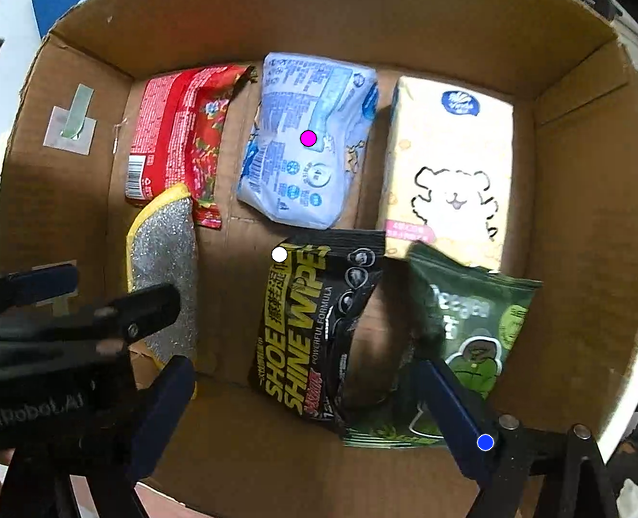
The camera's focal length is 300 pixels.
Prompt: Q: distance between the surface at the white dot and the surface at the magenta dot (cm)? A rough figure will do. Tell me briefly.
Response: Just about 7 centimetres.

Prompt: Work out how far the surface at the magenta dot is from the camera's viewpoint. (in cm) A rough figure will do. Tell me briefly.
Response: Looks like 14 centimetres.

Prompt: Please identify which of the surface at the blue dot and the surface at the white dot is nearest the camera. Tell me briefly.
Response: It looks like the surface at the blue dot is nearer.

